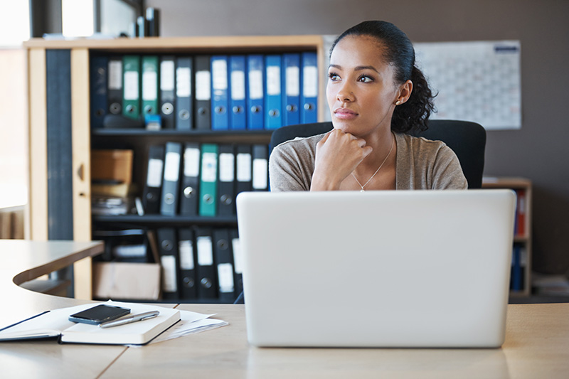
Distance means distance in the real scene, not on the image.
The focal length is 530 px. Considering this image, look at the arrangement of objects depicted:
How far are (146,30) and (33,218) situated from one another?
1.11 m

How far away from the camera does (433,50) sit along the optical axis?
10.4 feet

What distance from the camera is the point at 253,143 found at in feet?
9.01

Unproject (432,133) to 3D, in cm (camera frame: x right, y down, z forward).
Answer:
(43, -16, 153)

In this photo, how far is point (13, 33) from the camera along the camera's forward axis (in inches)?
108

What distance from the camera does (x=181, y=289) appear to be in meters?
2.75

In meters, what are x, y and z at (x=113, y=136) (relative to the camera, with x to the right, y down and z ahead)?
(-0.95, -0.29, 2.94)

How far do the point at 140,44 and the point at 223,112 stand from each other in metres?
0.52

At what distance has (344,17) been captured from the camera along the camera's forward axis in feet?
10.4

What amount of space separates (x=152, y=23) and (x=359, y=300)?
2.40 meters

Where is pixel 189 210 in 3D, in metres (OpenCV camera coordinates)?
(-0.48, 0.10, 2.67)

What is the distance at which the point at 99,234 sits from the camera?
108 inches

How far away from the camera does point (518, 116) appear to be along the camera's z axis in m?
3.19

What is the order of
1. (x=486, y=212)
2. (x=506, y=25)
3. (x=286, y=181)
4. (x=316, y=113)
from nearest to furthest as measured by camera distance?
(x=486, y=212) < (x=286, y=181) < (x=316, y=113) < (x=506, y=25)

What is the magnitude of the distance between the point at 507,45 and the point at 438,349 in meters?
2.87

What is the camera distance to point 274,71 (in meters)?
2.58

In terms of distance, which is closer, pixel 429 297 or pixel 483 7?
pixel 429 297

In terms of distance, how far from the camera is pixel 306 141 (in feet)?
4.83

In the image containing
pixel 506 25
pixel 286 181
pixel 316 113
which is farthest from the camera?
pixel 506 25

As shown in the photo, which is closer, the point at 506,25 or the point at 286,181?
the point at 286,181

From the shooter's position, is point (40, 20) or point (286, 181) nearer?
point (286, 181)

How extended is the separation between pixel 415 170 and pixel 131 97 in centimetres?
172

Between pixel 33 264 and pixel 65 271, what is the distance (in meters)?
1.33
